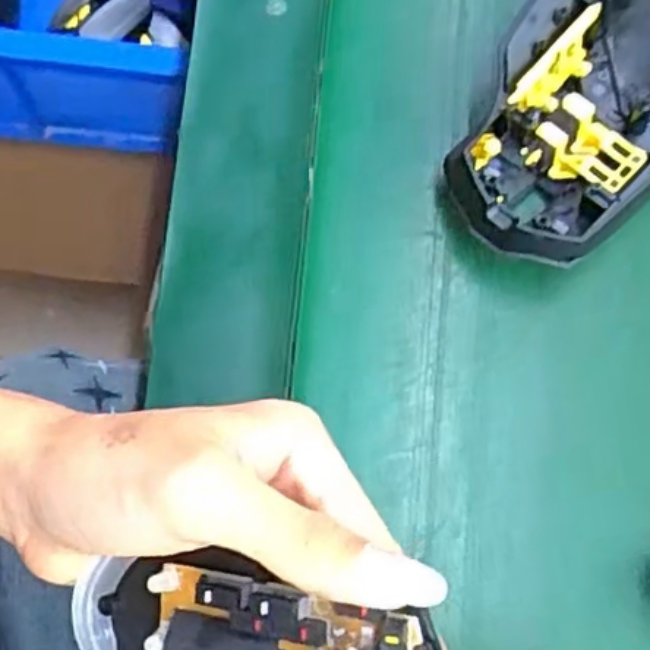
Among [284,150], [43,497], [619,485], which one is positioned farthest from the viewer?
[284,150]

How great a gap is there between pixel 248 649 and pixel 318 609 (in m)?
0.022

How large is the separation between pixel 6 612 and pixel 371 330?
19.9 centimetres

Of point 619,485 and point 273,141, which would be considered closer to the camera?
point 619,485

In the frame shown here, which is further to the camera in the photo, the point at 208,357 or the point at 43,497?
the point at 208,357

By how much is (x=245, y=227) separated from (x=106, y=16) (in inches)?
16.06

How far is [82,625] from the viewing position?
264 millimetres

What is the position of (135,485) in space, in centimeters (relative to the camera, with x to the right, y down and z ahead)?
(-4.9, 4.1, 21.9)

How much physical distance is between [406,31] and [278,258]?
10.4 centimetres

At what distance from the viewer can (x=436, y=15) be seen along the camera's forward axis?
1.130 ft

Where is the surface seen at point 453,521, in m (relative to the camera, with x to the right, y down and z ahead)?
(0.044, 0.068, 0.298)

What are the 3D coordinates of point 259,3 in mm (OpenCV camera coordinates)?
(-25, -122, 339)

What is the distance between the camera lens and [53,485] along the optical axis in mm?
228

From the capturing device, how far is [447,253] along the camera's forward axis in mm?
323

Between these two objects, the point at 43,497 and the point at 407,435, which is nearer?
the point at 43,497

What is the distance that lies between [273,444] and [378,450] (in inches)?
2.86

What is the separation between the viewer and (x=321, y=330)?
0.313m

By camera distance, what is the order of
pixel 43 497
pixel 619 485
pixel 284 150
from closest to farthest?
pixel 43 497 < pixel 619 485 < pixel 284 150

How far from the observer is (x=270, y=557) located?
0.221 m

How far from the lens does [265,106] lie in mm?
335

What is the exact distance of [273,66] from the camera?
1.108 feet

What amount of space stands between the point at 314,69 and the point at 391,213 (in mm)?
66

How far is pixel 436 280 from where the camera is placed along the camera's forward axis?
0.320 metres
